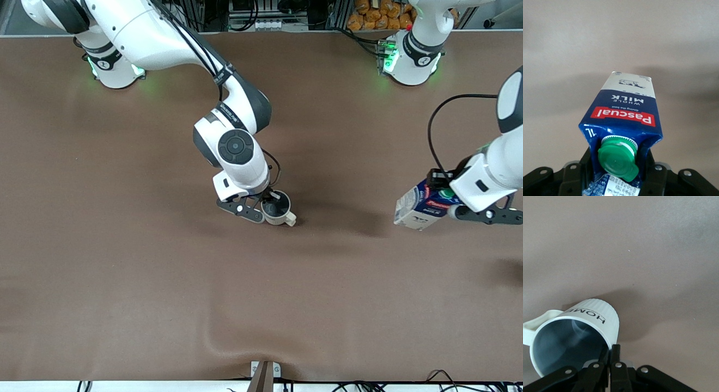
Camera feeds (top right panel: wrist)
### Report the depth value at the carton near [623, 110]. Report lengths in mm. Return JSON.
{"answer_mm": 142}

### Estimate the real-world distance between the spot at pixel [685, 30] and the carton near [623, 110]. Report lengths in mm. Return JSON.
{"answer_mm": 357}

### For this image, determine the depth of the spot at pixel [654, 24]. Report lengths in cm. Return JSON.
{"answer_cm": 39.8}

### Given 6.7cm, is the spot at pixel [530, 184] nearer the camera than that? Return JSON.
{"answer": false}

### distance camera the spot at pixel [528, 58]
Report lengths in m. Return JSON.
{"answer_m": 0.439}

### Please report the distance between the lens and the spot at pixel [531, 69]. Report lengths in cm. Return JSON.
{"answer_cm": 44.8}

